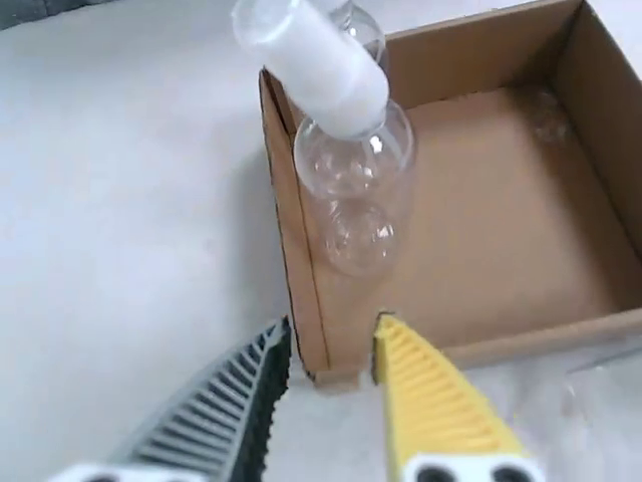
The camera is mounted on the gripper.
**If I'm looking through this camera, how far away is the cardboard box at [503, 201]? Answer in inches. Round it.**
Roughly 9 inches from the viewpoint.

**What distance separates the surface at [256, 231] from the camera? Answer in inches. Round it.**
About 9 inches.

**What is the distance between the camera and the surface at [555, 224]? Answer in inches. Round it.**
About 9 inches from the camera.

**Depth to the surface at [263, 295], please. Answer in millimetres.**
Depth: 222 millimetres.

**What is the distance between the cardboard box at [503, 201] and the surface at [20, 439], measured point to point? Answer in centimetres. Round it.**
~26 centimetres

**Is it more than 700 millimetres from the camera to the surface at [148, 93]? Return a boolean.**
false

